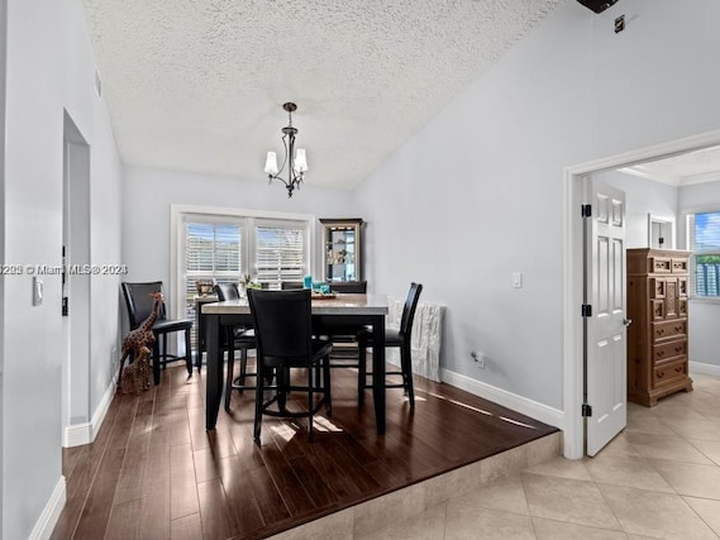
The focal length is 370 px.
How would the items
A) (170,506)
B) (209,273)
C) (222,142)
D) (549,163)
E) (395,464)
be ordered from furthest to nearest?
1. (209,273)
2. (222,142)
3. (549,163)
4. (395,464)
5. (170,506)

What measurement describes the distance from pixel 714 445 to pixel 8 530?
4.07 meters

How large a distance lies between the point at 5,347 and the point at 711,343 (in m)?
6.31

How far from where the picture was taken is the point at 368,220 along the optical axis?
531cm

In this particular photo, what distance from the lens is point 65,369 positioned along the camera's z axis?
2.36 meters

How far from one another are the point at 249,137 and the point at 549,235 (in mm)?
3166

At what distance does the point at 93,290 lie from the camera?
2533 millimetres

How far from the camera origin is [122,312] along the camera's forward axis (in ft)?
13.5

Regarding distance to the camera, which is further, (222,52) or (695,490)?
(222,52)

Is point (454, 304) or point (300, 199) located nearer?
point (454, 304)

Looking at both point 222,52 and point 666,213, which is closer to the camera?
point 222,52

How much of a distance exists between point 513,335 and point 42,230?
10.0ft

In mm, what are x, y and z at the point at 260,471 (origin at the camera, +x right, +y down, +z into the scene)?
(-559, 1128, 2099)

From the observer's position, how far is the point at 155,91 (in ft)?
10.5

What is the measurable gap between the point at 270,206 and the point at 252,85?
7.11 feet

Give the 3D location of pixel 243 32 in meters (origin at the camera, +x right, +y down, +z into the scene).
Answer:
(-0.81, -1.65, 2.60)

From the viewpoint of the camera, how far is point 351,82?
330 cm

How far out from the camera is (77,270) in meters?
2.41

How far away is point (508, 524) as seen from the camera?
190 centimetres

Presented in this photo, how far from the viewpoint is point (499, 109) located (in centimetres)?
317

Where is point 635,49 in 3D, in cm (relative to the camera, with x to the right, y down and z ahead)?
(166, -132, 220)

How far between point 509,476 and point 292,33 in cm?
333

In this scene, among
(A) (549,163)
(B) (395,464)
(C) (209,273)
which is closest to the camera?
(B) (395,464)
